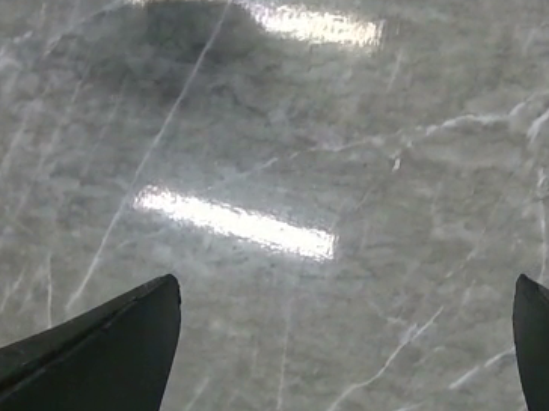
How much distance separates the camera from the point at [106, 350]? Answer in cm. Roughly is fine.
11 centimetres

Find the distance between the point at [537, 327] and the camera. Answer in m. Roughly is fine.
0.12 metres

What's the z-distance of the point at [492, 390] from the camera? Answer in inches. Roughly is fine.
15 inches

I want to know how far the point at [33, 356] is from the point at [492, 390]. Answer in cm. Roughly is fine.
35 centimetres

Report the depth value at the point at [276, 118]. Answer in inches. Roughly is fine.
16 inches

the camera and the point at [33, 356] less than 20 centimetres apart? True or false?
True

